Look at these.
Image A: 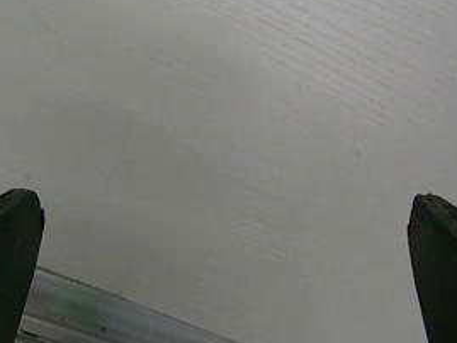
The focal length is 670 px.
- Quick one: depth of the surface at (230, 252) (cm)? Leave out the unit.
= 39.0
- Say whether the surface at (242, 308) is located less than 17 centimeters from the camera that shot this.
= No.
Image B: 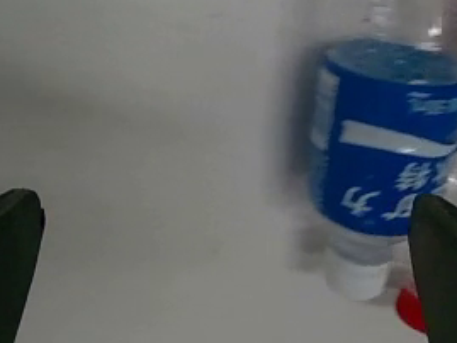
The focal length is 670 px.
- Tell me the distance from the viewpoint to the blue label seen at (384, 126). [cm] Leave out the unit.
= 26.0
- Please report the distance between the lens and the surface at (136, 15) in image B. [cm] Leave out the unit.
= 26.5
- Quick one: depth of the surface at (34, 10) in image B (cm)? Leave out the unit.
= 25.1
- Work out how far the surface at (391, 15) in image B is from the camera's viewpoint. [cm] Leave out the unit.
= 30.5
